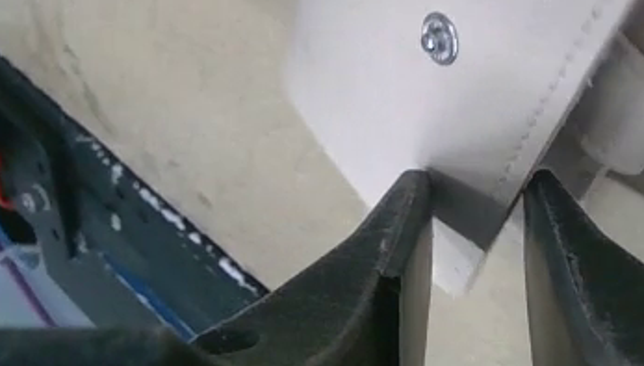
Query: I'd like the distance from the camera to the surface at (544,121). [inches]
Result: About 5.1in
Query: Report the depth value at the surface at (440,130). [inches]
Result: About 6.0in
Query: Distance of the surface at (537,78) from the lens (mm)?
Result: About 127mm
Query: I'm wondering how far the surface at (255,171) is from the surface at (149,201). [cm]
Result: About 8.6cm
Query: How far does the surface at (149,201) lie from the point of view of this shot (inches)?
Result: About 13.1in
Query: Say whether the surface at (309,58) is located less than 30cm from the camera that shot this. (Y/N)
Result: Y
